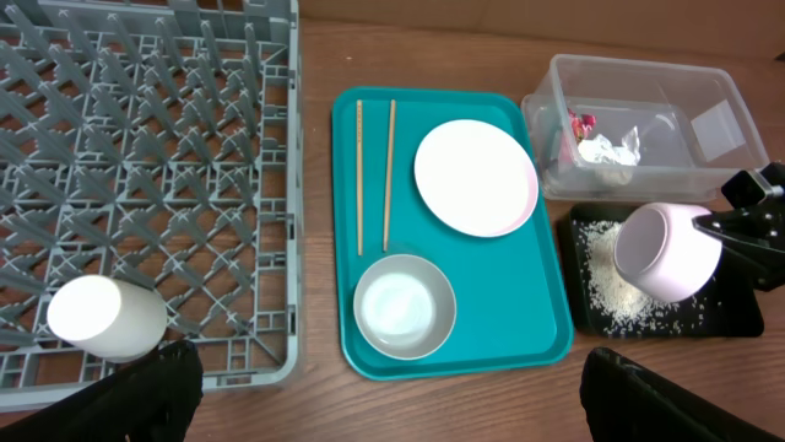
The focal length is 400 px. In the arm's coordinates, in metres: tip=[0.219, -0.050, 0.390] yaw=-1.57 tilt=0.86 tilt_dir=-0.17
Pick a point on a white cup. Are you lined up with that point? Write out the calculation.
White cup: at (104, 313)
Spot straight below the gripper: (321, 379)
Error right in the picture ≈ -0.191 m
Error up in the picture ≈ 0.046 m
Picture right, in the arm's axes = (cos(yaw), sin(yaw)) = (cos(-1.57), sin(-1.57)) = (0.001, -1.000)
Picture up, in the arm's axes = (-sin(yaw), cos(yaw)) = (1.000, 0.001)
Move = error right × picture right + error up × picture up = -0.191 × (0.001, -1.000) + 0.046 × (1.000, 0.001) = (0.046, 0.191) m
New position = tip + move = (0.219, -0.050) + (0.046, 0.191) = (0.265, 0.141) m
Distance to move = √(0.046² + 0.191²) = 0.196 m
Lined up (within 0.02 m)? 0.196 ≥ 0.02, so no
